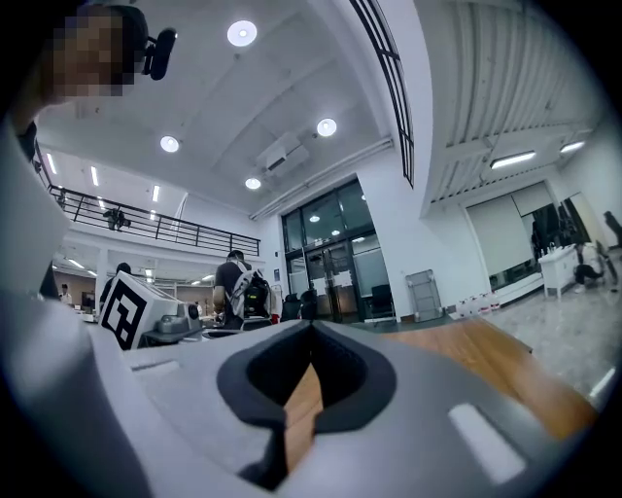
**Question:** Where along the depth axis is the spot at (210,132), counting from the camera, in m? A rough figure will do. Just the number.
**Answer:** 3.38

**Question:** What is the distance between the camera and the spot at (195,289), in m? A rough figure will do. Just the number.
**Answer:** 4.60

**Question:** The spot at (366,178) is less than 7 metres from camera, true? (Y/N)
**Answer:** Y.

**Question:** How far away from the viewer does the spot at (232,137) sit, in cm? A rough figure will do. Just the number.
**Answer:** 377

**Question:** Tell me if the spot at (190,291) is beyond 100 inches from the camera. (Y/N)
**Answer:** Y.

